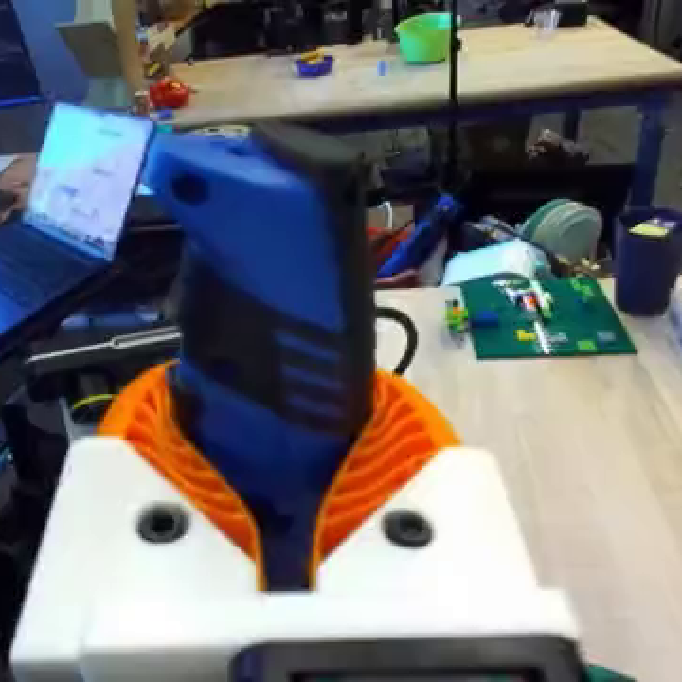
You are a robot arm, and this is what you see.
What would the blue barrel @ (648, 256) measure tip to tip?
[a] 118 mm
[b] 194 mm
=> a
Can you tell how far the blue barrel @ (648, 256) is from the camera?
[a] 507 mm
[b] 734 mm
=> b
